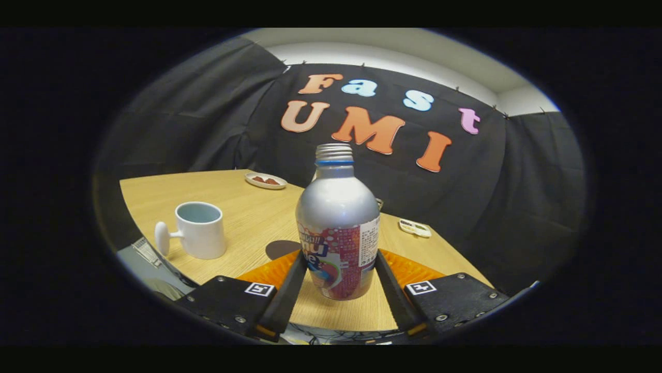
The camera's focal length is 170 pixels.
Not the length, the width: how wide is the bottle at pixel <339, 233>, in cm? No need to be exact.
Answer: 6 cm
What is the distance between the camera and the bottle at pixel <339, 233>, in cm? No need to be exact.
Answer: 11 cm
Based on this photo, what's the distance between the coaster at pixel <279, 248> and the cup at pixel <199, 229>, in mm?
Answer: 187 mm
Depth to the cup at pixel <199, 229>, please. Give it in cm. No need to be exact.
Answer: 16 cm
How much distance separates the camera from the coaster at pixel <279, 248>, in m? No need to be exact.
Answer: 0.31 m
